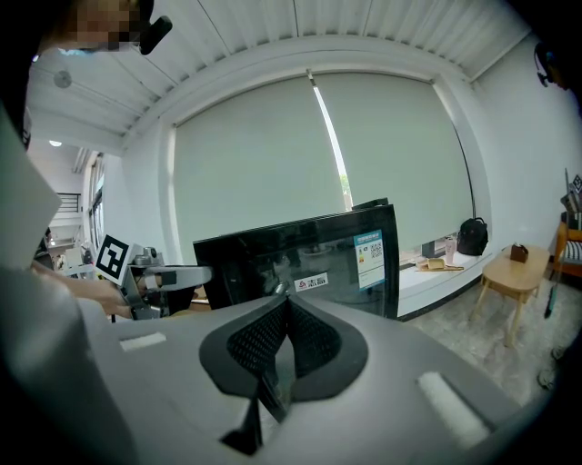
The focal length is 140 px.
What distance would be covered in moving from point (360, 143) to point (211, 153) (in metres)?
1.33

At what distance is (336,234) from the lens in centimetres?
20.0

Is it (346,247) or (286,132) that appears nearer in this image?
(346,247)

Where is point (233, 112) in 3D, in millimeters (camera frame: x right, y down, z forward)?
(-560, -1167, 1055)

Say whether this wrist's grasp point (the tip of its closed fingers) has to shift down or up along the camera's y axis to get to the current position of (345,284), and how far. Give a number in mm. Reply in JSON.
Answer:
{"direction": "down", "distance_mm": 37}

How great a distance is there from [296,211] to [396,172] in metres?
0.89

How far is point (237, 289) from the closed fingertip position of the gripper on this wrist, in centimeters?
10.6

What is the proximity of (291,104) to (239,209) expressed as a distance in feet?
3.49

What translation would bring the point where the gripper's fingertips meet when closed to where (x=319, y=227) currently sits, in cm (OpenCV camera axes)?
(5.0, -5.6, 8.9)

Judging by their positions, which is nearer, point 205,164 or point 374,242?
point 374,242

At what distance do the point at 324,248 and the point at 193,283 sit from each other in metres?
0.20

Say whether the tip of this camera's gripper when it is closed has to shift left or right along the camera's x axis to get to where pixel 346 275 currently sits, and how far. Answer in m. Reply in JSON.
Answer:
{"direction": "right", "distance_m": 0.099}

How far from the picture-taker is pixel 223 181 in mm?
1104

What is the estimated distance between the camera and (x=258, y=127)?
104.1 centimetres

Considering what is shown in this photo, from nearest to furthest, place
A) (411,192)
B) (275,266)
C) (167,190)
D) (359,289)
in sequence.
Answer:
(275,266) → (359,289) → (411,192) → (167,190)

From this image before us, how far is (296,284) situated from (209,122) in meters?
1.72

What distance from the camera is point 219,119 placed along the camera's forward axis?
3.526 ft

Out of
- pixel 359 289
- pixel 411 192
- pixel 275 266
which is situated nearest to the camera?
pixel 275 266

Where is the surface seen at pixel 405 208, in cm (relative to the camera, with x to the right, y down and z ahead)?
(94.3, -17.6, 92.7)

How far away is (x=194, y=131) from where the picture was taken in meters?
1.12

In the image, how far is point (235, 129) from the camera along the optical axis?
1.06 meters

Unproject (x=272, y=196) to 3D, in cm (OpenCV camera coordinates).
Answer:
(-14.0, -26.6, 107.2)

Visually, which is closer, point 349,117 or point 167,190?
point 349,117

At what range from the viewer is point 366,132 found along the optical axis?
3.002 feet

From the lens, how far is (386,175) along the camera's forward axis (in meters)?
0.93

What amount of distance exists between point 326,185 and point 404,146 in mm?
806

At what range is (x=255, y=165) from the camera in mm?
1067
